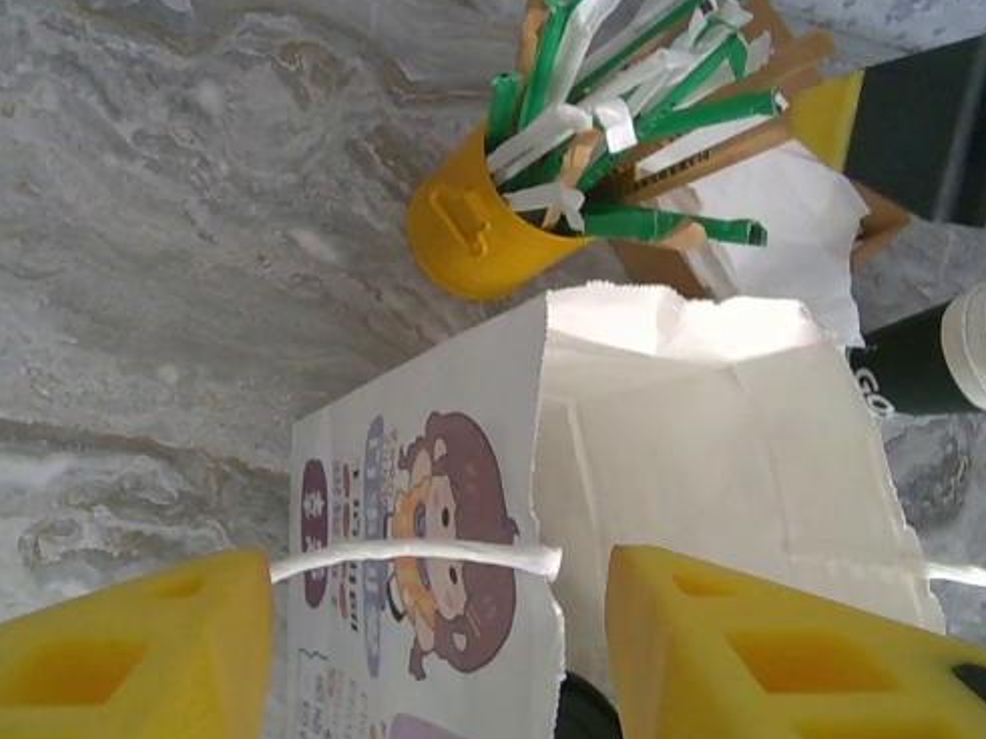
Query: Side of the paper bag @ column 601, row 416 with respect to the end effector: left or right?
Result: Right.
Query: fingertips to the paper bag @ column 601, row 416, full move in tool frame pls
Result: 77 millimetres to the right, 135 millimetres down, 236 millimetres forward.
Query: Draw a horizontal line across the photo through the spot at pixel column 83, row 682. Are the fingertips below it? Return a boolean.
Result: False.
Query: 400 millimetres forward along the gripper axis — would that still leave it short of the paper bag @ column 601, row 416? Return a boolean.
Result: False
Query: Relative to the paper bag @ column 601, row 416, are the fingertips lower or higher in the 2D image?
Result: Lower.
